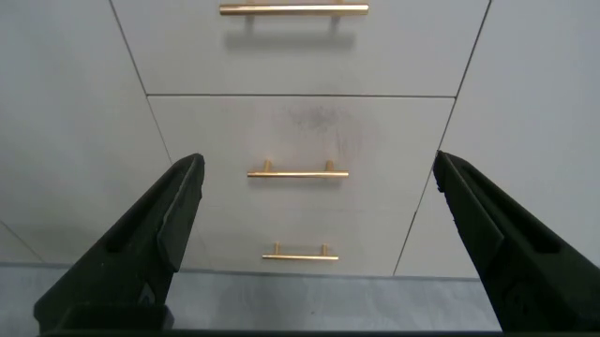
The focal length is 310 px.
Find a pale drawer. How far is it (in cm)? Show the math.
Location: (395, 51)
Opposite edges: (130, 48), (472, 48)
Apparent size = 472 - 130 = 342 px
Real size ≈ 39.8 cm
Depth = focal length × real size / apparent size = 310 × 39.8 / 342 = 36.1 cm
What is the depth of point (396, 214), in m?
0.555
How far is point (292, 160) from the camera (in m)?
0.473
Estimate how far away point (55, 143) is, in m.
0.471
